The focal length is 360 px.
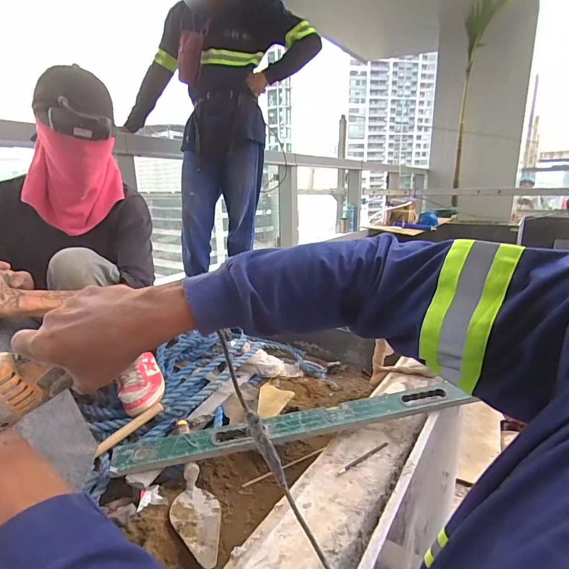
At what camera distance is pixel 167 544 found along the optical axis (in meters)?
0.66

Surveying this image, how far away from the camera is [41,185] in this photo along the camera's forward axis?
79.7 cm

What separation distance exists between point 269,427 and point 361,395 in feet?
1.40

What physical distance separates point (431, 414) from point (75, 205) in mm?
968

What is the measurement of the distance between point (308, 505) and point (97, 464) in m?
0.50

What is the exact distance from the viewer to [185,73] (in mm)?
1268

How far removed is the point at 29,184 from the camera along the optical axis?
2.592 ft

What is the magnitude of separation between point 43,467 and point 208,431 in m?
0.53

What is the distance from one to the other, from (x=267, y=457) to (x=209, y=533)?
13.35 inches

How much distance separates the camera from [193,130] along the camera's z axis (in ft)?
4.46

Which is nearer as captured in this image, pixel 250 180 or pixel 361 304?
pixel 361 304

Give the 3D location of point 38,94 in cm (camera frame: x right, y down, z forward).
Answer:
(-50.1, -38.6, 72.6)

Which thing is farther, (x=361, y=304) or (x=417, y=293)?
(x=361, y=304)

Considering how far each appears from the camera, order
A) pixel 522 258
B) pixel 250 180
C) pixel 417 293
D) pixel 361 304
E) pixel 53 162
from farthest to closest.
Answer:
1. pixel 250 180
2. pixel 53 162
3. pixel 361 304
4. pixel 417 293
5. pixel 522 258

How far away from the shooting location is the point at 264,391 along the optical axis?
40.91 inches

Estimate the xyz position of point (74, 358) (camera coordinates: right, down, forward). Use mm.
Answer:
(-190, 67, 322)

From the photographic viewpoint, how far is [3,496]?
27.6cm

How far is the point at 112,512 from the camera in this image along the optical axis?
70.2 cm

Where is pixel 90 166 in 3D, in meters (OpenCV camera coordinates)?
(-0.446, -0.271, 0.819)

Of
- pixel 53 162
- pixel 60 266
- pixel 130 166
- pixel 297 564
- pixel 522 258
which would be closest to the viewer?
pixel 522 258

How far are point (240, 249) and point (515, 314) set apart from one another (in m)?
1.42

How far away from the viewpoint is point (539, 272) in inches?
10.37

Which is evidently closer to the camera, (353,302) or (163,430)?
(353,302)
